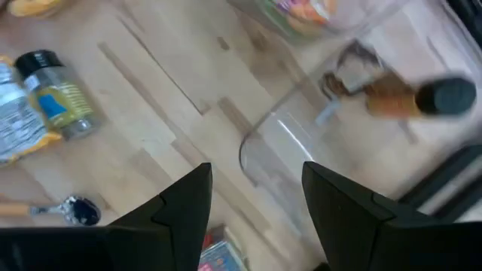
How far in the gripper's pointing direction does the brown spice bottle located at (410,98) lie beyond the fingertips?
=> 161 mm.
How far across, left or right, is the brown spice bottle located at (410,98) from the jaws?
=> Right by 172 mm.
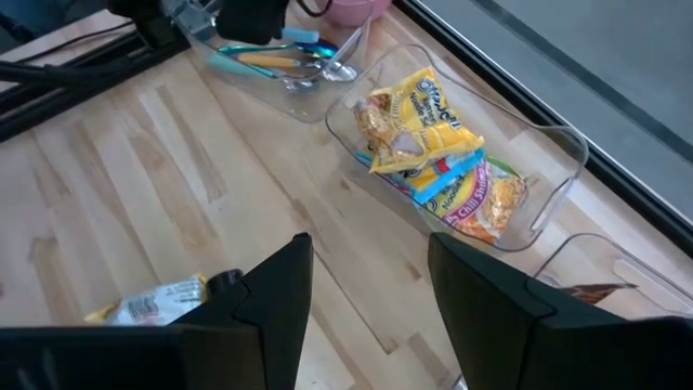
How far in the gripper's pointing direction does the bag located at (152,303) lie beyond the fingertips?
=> 213 mm.
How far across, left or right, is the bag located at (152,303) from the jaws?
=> Left by 217 mm.
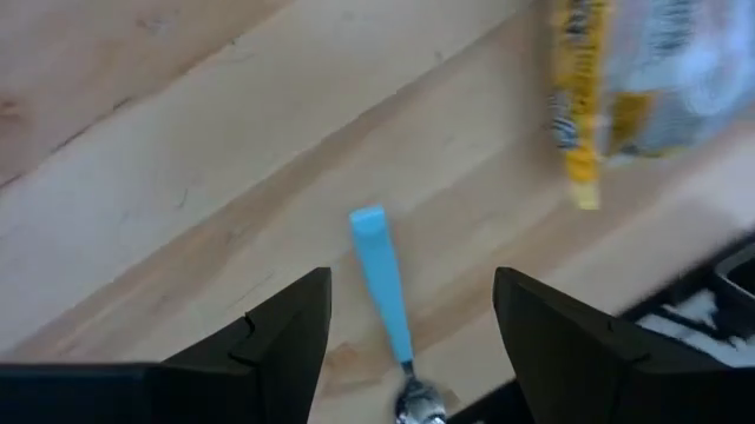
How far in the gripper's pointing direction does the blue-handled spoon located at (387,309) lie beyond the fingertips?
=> 56 mm.
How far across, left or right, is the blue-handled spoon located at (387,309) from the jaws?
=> Left by 7 mm.
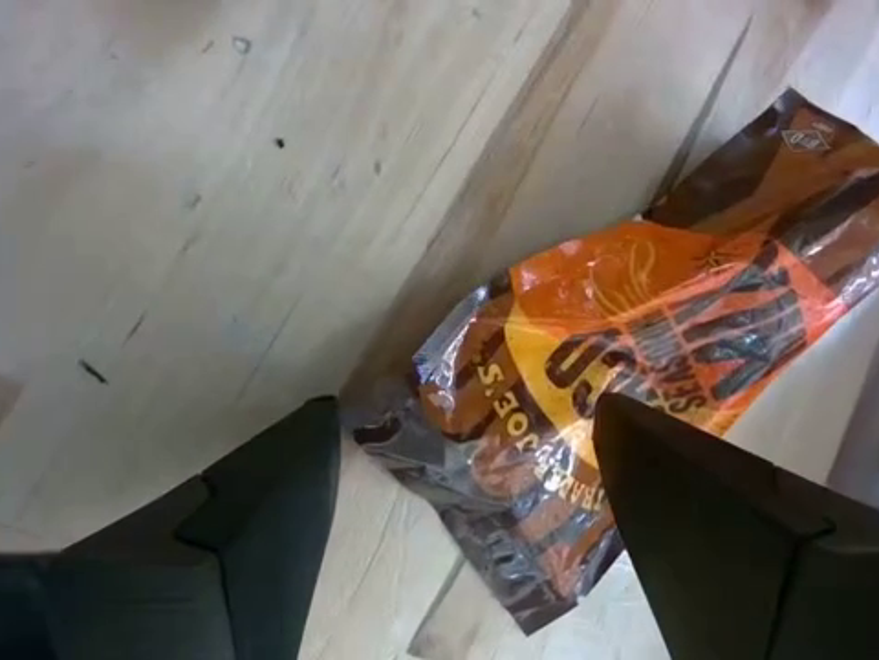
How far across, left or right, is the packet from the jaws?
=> Right by 34 mm.
